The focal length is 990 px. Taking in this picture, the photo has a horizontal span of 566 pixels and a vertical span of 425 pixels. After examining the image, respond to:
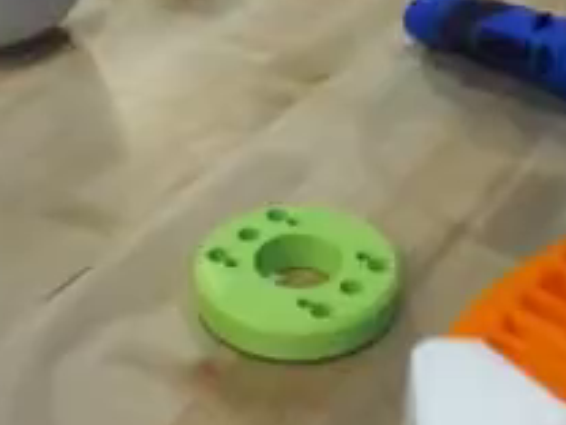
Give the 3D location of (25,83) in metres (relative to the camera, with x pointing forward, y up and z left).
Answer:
(0.601, 0.076, 0.150)

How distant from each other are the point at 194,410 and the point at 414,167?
19.8cm

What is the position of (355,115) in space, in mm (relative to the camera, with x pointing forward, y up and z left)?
(563, 55, -42)

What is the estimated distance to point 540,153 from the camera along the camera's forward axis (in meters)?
0.53

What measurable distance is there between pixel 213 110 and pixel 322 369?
0.22m

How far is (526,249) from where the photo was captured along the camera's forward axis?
462 millimetres

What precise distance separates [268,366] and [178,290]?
2.49 inches

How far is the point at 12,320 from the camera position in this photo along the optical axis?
0.43 m

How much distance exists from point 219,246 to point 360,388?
0.09 metres

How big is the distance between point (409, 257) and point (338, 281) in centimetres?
5.9

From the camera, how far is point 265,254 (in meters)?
0.44

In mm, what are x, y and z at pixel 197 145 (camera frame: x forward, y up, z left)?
(541, 36, 45)

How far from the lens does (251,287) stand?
0.41 m

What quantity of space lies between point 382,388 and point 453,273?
3.16 inches

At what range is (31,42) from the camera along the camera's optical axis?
645 millimetres

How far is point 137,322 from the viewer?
1.393ft

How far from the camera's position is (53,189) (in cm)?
50.8

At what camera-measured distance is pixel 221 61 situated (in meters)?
0.62
